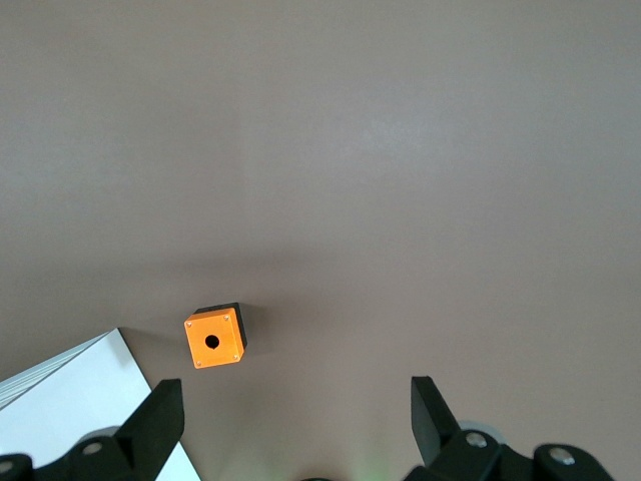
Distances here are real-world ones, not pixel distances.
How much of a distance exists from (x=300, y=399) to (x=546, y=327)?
0.435 meters

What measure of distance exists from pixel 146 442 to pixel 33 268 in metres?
0.670

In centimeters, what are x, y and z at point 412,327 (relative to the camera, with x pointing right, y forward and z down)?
(15.0, 64.9, 14.3)

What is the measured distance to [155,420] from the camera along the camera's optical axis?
0.125 m

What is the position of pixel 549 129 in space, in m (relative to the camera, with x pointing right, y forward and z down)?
(0.353, 0.599, -0.175)

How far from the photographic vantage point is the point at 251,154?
0.609 metres

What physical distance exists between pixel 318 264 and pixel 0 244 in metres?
0.524

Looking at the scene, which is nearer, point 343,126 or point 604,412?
point 343,126

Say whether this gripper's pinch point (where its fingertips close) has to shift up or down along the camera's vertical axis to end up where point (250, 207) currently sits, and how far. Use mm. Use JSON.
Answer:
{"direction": "up", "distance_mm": 114}

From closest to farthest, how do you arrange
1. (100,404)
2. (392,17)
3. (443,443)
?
(443,443), (100,404), (392,17)

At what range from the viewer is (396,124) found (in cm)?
59.9

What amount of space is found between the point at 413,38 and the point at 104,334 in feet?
2.235

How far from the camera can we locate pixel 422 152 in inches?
23.86

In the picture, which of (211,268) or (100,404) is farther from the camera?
(211,268)

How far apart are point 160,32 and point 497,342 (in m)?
0.731

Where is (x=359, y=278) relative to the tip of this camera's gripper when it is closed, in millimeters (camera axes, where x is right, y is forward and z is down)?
(70, 473, -1)

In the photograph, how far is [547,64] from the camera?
0.584 m

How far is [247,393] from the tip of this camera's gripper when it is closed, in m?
0.556

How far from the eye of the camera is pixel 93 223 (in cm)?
62.6

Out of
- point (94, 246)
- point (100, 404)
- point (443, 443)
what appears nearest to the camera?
point (443, 443)

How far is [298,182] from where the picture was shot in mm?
615

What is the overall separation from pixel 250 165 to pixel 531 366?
57.8 centimetres

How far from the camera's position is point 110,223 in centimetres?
62.6

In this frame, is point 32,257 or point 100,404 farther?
point 32,257

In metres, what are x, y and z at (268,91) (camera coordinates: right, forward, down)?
(-0.083, 0.594, -0.231)

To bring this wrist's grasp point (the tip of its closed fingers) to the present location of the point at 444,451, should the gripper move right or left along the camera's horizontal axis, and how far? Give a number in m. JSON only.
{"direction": "right", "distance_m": 0.043}

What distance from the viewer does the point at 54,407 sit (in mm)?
464
